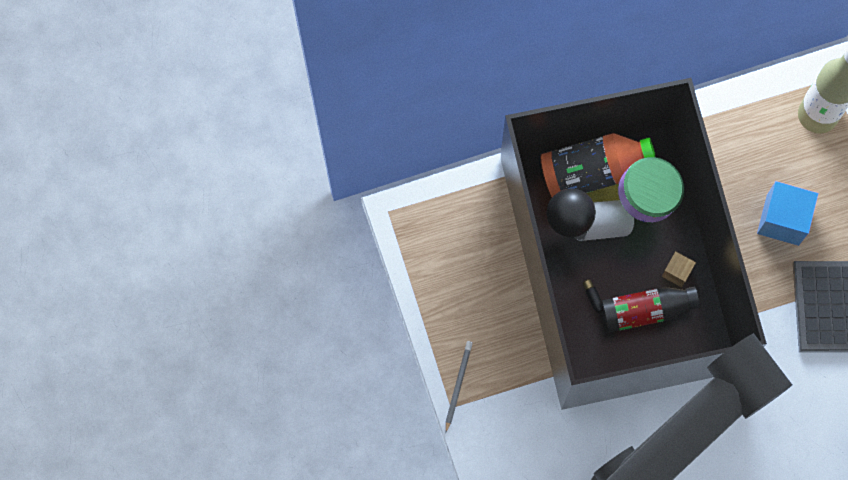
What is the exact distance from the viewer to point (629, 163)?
216.8 cm

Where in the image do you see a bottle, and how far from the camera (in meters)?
(593, 163), 2.167 meters

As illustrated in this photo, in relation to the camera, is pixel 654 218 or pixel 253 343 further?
pixel 253 343

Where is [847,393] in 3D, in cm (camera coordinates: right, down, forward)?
(58.9, 21.3, 218.5)

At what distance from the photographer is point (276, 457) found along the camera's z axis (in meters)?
2.876

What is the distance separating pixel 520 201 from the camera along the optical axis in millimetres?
2154

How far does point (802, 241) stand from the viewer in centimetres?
224.8

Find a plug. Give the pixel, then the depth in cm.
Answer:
(593,296), 220.8 cm

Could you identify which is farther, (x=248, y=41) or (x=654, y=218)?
(x=248, y=41)

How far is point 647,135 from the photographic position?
229.4 cm

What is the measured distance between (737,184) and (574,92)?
2.193ft

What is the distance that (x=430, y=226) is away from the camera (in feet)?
7.411

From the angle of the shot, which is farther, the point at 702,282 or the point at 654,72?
the point at 654,72

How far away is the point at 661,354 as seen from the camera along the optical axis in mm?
2200

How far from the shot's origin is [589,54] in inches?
107.60

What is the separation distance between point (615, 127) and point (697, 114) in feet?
0.521

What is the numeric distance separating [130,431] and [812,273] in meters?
1.316

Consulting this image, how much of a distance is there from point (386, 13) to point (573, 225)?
447 mm

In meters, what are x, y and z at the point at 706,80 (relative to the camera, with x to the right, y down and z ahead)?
(0.553, -0.312, 3.075)
